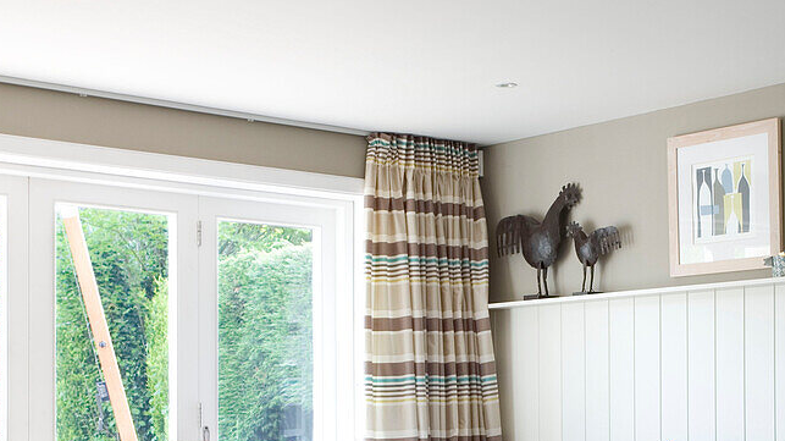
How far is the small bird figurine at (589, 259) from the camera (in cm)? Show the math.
Edges: (578, 222), (578, 294)
Real size ≈ 33.8 cm
Size in pixels = 294 - 222 = 72 px
Focal length ≈ 1310 px
Distance from the camera = focal length * real size / size in pixels = 1310 * 33.8 / 72 = 615.0 cm
